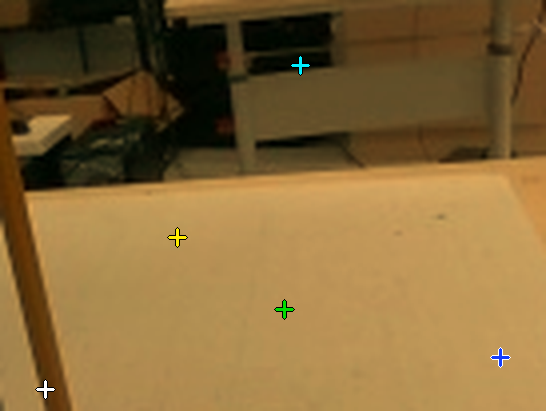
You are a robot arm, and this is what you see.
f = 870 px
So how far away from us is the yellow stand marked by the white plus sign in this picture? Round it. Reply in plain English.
The z-distance from the camera to the yellow stand marked by the white plus sign is 17 centimetres.

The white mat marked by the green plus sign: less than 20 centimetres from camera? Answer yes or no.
no

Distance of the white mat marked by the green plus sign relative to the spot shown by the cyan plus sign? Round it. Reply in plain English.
The spot shown by the cyan plus sign and the white mat marked by the green plus sign are 247 centimetres apart.

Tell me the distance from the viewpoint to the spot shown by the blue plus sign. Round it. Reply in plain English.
The camera sees the spot shown by the blue plus sign at a depth of 30 centimetres.

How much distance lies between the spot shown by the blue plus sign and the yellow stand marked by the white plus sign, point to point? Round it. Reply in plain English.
The real-world distance between the spot shown by the blue plus sign and the yellow stand marked by the white plus sign is approximately 18 centimetres.

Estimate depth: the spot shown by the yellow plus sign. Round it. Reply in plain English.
The distance from the camera to the spot shown by the yellow plus sign is 44 centimetres.

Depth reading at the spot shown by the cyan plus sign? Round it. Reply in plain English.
The range from the camera to the spot shown by the cyan plus sign is 278 centimetres.

